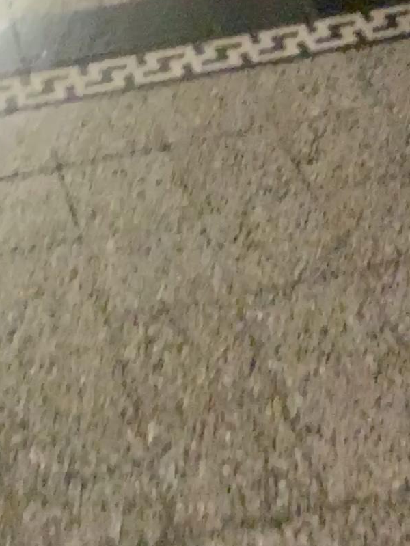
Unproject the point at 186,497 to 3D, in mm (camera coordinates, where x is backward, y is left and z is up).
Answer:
(-1414, 24, -290)

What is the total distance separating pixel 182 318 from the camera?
1645 millimetres

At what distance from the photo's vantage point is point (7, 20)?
229cm

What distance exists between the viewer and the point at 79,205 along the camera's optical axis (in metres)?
1.84

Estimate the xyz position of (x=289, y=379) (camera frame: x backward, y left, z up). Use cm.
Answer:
(-156, -12, -15)

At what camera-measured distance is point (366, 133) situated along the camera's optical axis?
1.98 metres

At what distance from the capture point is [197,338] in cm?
161

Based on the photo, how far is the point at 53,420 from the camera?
1508 mm

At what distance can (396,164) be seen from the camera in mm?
1911

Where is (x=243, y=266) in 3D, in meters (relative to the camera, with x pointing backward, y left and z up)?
(-1.72, -0.06, 0.01)

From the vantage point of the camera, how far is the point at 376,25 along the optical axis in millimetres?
2250

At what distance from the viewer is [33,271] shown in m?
1.72
